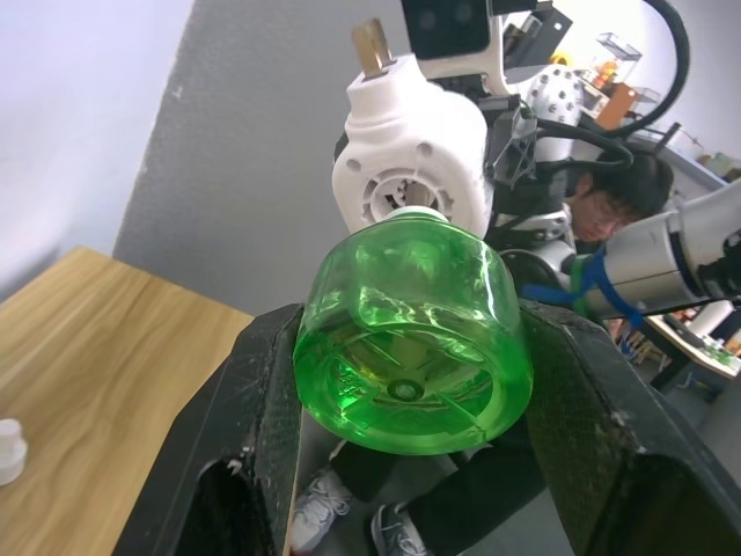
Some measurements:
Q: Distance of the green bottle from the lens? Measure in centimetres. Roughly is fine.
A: 8 centimeters.
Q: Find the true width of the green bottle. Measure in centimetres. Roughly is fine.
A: 4 centimeters.
